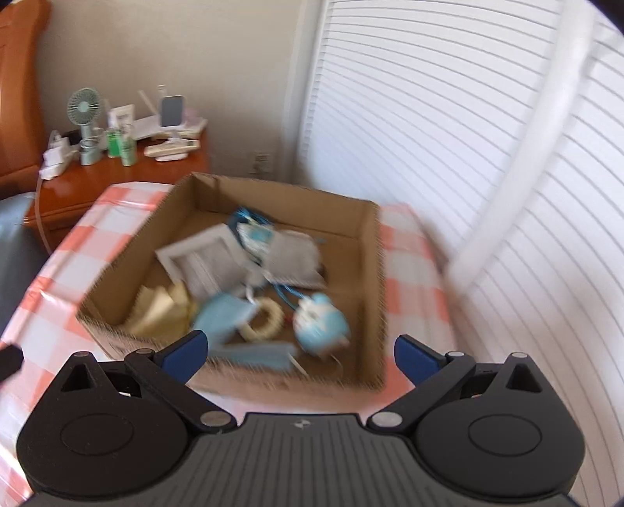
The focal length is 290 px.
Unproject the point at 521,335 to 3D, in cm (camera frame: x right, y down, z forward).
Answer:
(26.4, 8.2, 26.8)

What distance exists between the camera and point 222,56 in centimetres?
69.5

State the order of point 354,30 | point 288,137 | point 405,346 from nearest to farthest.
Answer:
point 405,346 → point 354,30 → point 288,137

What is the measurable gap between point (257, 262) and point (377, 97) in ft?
1.518

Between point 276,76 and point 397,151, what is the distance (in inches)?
22.04

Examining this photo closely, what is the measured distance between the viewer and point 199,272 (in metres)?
0.293

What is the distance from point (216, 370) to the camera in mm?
187

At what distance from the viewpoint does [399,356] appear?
0.125m

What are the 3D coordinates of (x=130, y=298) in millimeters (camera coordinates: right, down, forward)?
(-182, 32, 268)

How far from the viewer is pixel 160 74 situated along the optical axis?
664mm

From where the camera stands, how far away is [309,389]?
0.614ft

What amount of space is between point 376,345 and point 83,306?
0.252 m

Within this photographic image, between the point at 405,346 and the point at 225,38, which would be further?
the point at 225,38

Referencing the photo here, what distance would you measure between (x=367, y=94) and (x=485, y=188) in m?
0.376

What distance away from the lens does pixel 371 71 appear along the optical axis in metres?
0.522

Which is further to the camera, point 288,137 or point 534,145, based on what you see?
point 288,137

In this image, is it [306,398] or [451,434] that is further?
[306,398]

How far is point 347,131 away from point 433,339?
1.858ft

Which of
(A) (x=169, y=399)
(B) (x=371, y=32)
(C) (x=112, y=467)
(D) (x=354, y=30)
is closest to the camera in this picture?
(C) (x=112, y=467)

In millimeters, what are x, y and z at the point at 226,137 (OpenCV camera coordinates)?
(-261, -453, 917)

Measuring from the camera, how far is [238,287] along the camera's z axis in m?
0.287

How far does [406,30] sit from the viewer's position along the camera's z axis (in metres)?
0.382

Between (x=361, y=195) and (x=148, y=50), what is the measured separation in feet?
2.524
